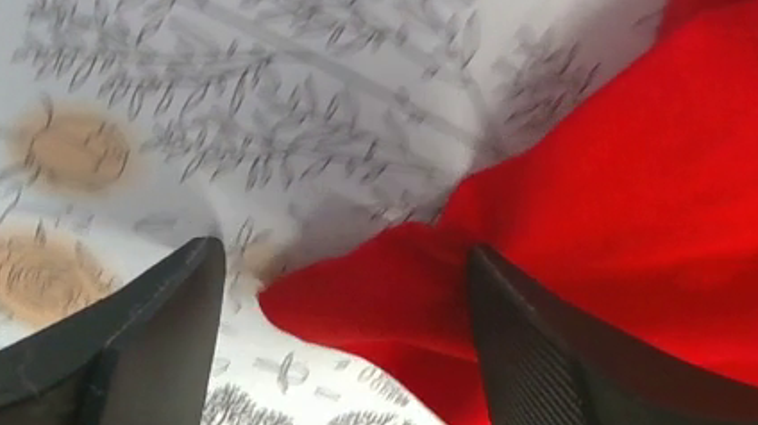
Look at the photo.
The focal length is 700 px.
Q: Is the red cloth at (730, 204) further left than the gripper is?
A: no
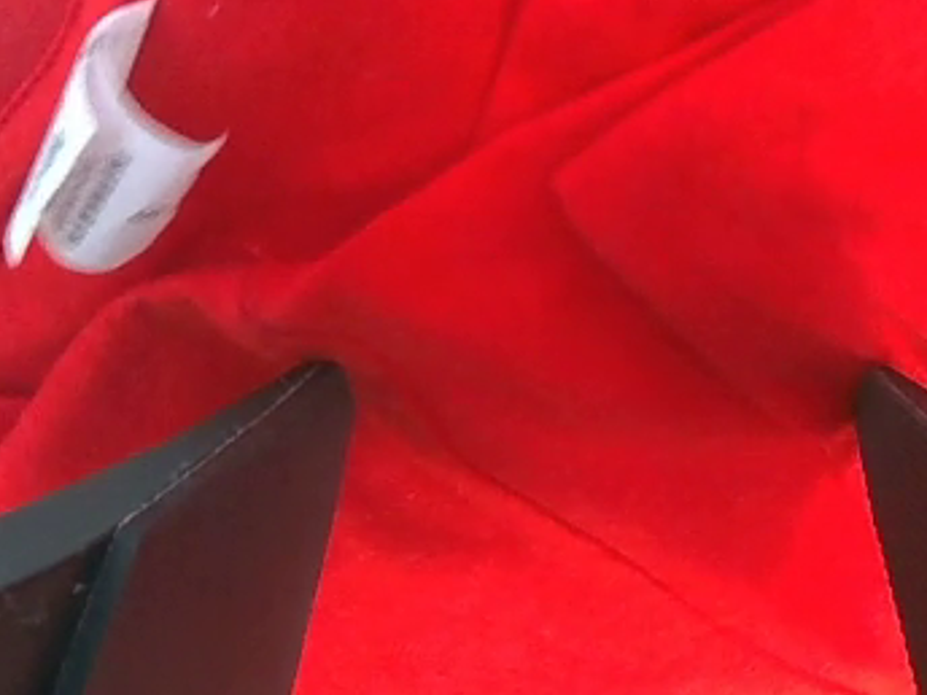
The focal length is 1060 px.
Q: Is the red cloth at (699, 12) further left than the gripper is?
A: no
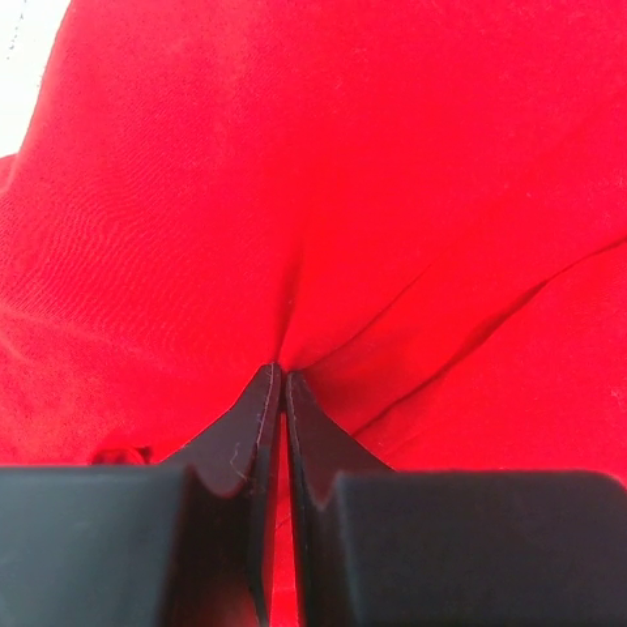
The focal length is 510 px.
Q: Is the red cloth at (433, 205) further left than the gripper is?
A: no
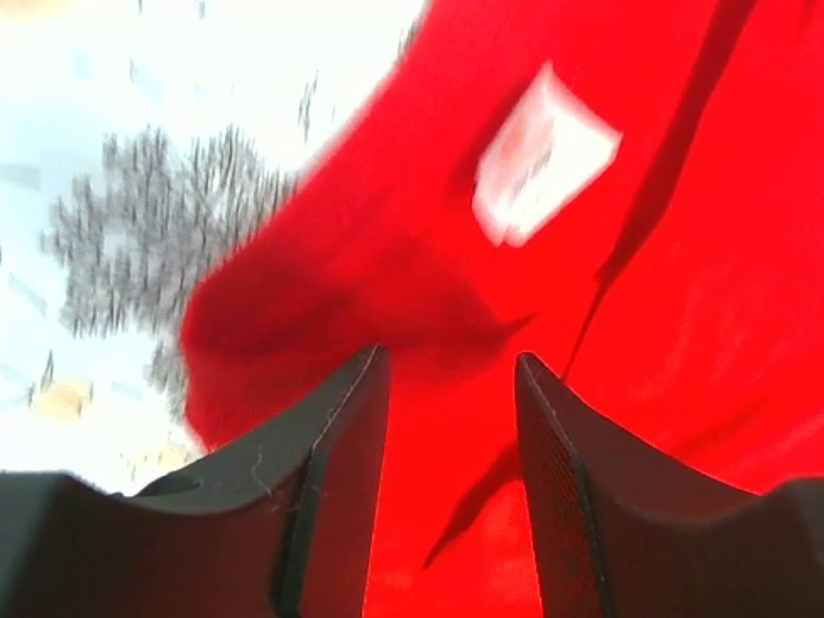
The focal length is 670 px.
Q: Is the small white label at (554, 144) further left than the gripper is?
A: no
